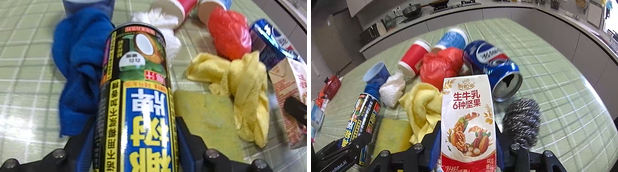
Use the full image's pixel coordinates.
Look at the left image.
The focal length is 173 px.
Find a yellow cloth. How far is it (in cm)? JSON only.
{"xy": [246, 88], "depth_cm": 14.3}
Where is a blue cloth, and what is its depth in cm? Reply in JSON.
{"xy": [80, 60], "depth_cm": 14.6}
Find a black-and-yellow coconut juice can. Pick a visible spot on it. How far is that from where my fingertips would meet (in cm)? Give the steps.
Where the fingertips would meet: at (134, 121), depth ≈ 13.1 cm
Black-and-yellow coconut juice can: at (136, 110), depth ≈ 8.7 cm
Ahead = object depth - fingertip depth = 8.7 - 13.1 = -4.4 cm
Right of the fingertips ≈ 0.1 cm
Down from the fingertips ≈ -1.8 cm
Distance = √(ahead² + right² + down²) = √((-4.4)² + 0.1² + (-1.8)²) = 4.8 cm
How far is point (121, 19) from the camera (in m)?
0.258
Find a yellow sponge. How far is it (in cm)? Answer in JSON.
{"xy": [207, 113], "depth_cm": 14.8}
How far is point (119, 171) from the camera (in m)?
0.071
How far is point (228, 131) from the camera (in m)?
0.140
